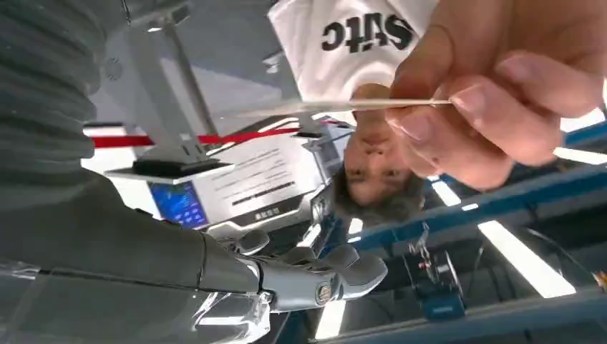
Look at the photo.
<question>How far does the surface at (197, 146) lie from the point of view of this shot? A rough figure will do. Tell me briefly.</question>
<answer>In this image, the depth of the surface at (197, 146) is roughly 55 in.</answer>
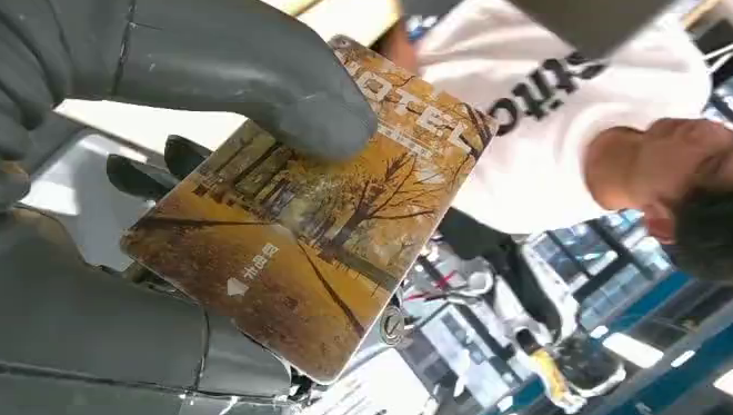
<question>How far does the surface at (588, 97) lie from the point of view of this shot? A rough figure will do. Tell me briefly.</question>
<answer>In this image, the depth of the surface at (588, 97) is roughly 30 in.</answer>
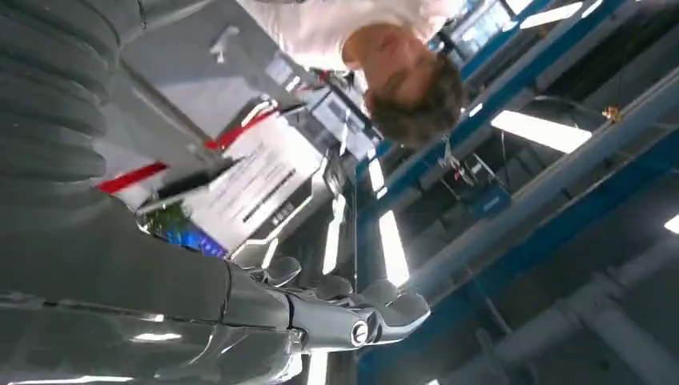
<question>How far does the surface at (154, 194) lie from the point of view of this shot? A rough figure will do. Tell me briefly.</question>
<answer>In this image, the depth of the surface at (154, 194) is roughly 55 in.</answer>
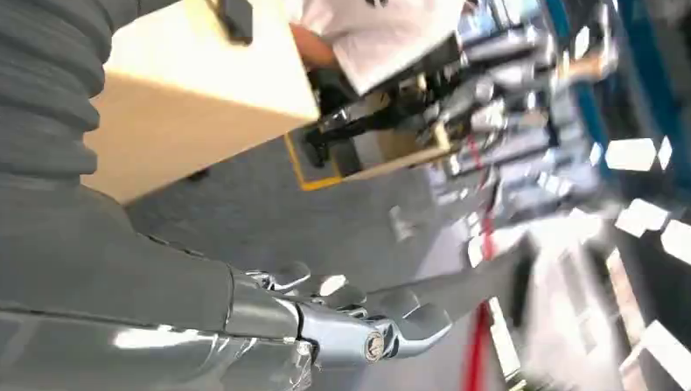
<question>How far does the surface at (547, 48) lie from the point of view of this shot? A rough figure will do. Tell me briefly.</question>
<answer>In this image, the depth of the surface at (547, 48) is roughly 67 in.</answer>
